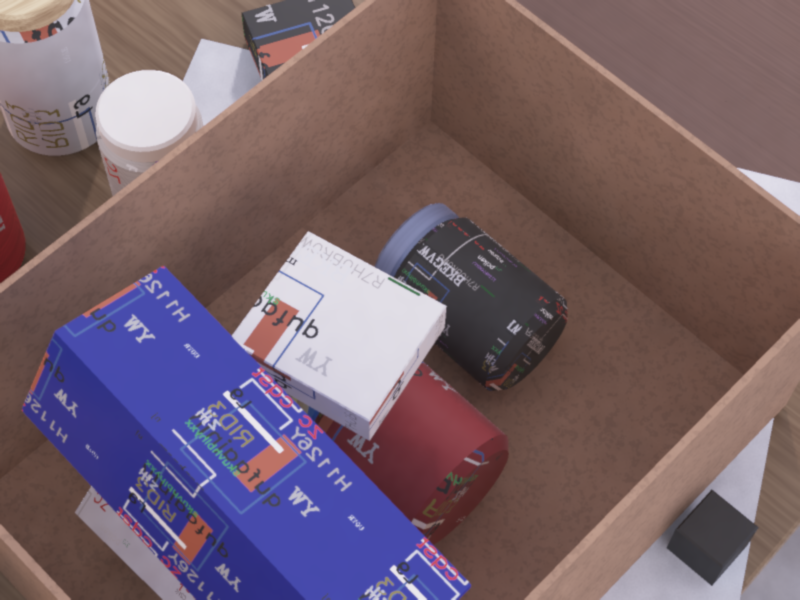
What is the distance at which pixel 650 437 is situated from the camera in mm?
916

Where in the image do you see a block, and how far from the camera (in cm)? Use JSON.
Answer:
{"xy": [711, 537], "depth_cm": 85.4}

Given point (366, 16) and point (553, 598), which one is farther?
point (366, 16)

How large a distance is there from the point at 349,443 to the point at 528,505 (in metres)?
0.126

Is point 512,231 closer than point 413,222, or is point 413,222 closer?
point 413,222

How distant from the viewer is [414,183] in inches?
39.36

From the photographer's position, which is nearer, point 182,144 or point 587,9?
point 182,144

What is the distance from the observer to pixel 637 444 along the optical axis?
2.997 ft

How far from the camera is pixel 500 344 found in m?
0.874

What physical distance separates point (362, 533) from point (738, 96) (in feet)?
2.597

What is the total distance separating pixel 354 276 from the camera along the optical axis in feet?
2.650

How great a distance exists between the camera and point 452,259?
89.2 centimetres

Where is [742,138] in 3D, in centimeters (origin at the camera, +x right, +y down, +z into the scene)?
(31.1, -14.6, 139.4)

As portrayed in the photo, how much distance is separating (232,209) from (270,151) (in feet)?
0.137

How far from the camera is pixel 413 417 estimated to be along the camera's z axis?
0.828m

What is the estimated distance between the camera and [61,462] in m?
0.903

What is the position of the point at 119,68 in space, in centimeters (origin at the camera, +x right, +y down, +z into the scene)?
(-19.1, -15.8, 104.7)

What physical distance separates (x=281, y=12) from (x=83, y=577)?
40.0 centimetres
